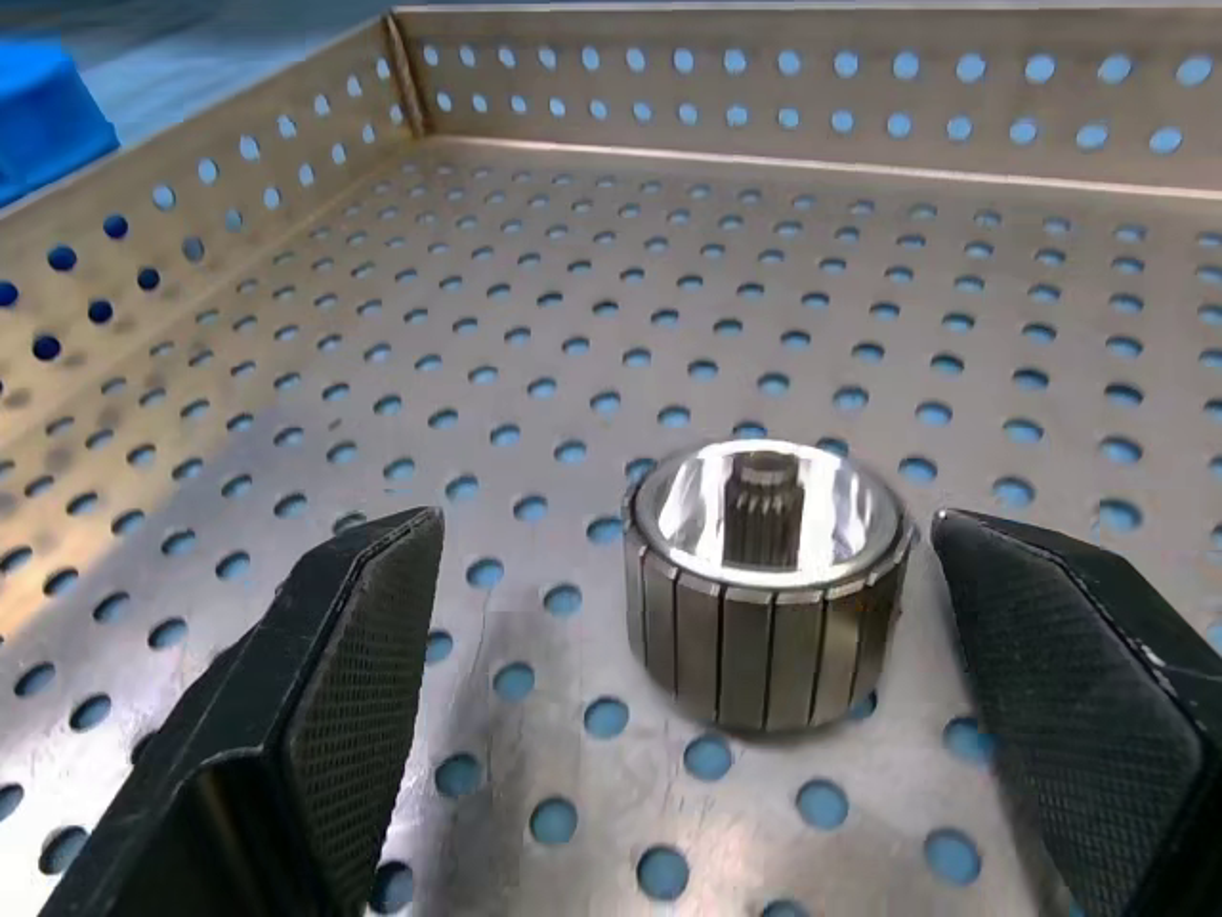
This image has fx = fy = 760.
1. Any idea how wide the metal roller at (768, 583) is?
33mm
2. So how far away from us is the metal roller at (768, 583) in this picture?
86mm
